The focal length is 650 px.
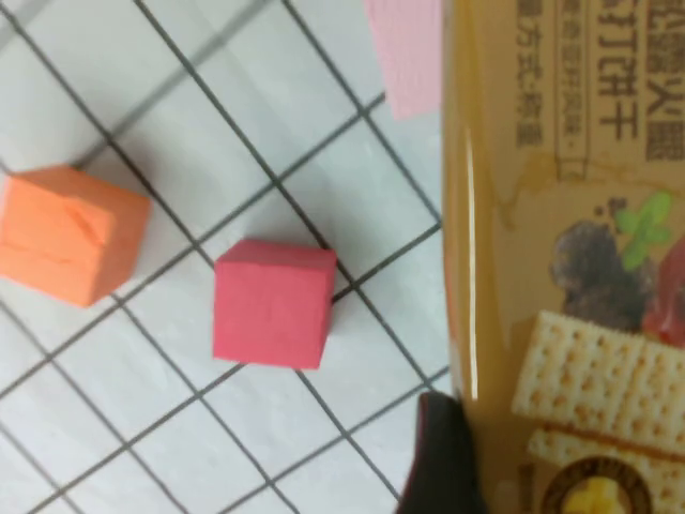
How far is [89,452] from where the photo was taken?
28.2cm

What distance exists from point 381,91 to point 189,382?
5.54 inches

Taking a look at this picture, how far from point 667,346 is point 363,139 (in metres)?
0.168

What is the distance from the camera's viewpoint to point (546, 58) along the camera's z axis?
85 millimetres

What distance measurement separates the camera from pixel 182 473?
282 mm

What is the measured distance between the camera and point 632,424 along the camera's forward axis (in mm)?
87

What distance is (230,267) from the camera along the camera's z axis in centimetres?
22.0

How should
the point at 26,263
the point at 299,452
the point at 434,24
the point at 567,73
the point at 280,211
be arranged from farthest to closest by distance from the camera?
the point at 299,452 > the point at 280,211 > the point at 26,263 > the point at 434,24 > the point at 567,73

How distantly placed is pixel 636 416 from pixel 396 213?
166 mm

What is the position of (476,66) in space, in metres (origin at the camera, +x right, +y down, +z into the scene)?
(0.018, -0.027, 0.087)

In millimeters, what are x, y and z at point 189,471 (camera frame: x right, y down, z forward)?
(-65, 86, 281)

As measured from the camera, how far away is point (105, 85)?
0.240 m

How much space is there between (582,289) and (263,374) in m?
0.195

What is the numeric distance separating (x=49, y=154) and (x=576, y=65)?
0.710ft

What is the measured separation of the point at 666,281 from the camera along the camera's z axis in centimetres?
8.7

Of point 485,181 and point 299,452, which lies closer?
point 485,181

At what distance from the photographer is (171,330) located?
0.266m

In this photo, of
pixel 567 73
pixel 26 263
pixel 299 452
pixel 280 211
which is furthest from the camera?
pixel 299 452

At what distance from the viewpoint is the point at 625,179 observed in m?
0.087

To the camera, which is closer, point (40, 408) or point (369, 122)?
point (369, 122)

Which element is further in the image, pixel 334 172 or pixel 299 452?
pixel 299 452

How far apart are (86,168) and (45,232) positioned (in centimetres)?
3.9

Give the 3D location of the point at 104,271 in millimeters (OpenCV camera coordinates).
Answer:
(-82, 0, 228)
